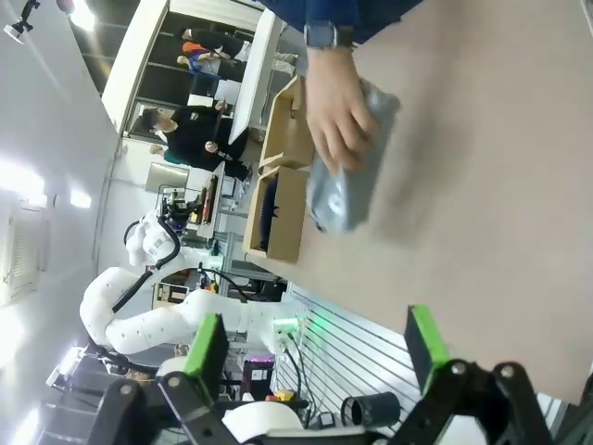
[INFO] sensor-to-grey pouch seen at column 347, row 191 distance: 1.5 feet
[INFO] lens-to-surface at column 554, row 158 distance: 0.9 feet
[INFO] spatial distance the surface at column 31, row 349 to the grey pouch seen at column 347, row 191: 12.5 feet
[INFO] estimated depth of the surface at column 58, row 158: 9.8 feet
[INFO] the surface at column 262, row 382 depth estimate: 7.3 feet
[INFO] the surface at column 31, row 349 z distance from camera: 8.4 feet
